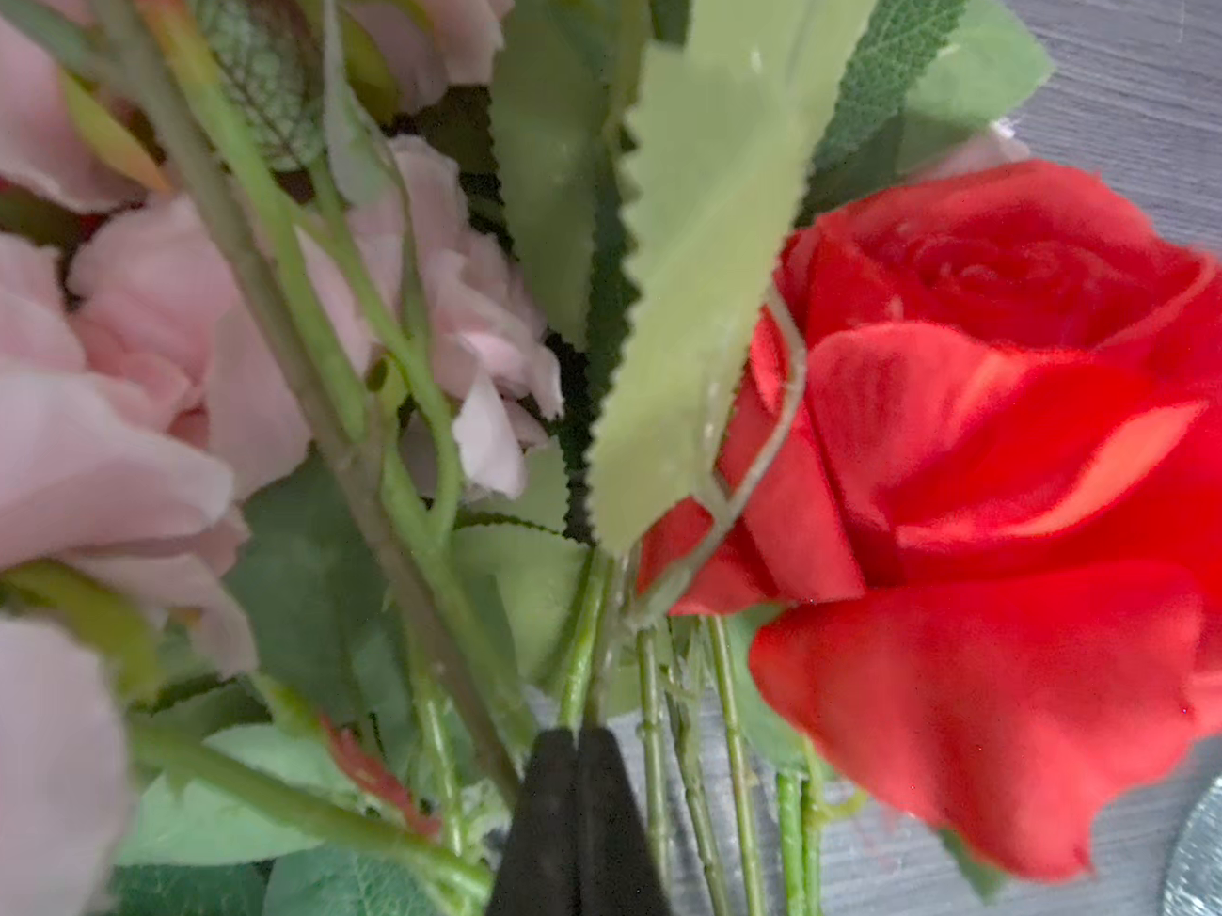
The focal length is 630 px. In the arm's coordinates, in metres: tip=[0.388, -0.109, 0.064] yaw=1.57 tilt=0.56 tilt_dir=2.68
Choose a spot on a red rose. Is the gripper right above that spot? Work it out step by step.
Red rose: pixel (1013, 478)
Where the gripper would land: (517, 685)
Gap right in the picture ~ 0.039 m
Gap up in the picture ~ 0.043 m
Picture right, in the arm's axes = (cos(yaw), sin(yaw)) = (cos(1.57), sin(1.57)) = (0.001, 1.000)
Picture up, in the arm's axes = (-sin(yaw), cos(yaw)) = (-1.000, 0.001)
Move = gap right * picture right + gap up * picture up = 0.039 * (0.001, 1.000) + 0.043 * (-1.000, 0.001) = (-0.043, 0.039) m
Goal = tip + move = (0.388, -0.109) + (-0.043, 0.039) = (0.345, -0.070) m
Length of the move = sqrt((-0.043)**2 + 0.039**2) = 0.058 m
Lined up (within 0.02 m)? 0.058 >= 0.02, so no
